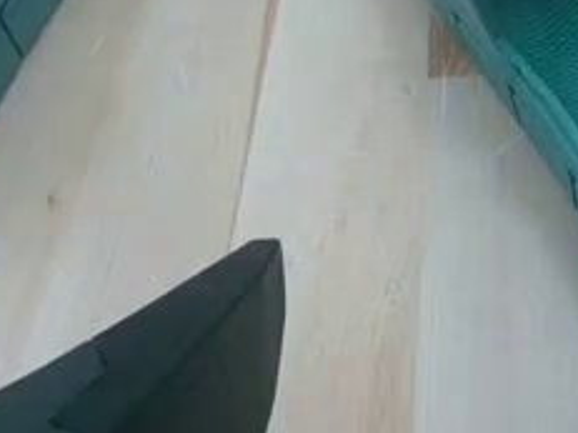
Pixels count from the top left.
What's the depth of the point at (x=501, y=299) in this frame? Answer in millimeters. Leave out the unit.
164
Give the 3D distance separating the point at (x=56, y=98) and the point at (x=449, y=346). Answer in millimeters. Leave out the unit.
133
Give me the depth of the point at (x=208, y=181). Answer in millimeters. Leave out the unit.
202
